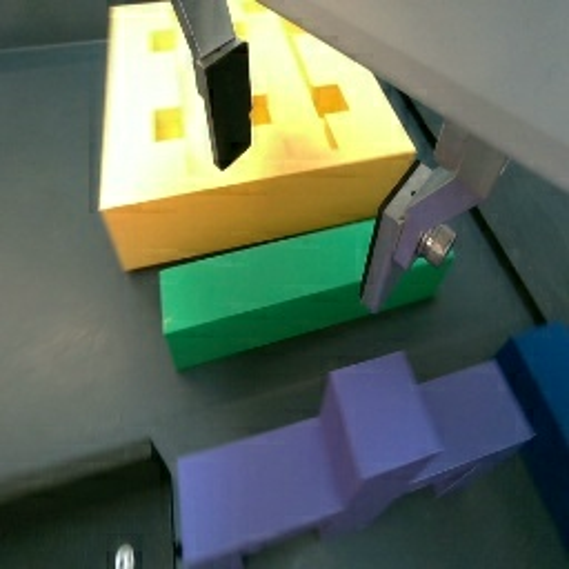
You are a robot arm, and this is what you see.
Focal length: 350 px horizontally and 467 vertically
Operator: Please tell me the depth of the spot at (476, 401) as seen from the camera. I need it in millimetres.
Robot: 160 millimeters
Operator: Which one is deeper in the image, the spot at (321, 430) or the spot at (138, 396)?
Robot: The spot at (138, 396)
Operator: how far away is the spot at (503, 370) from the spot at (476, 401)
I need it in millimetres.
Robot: 82 millimeters
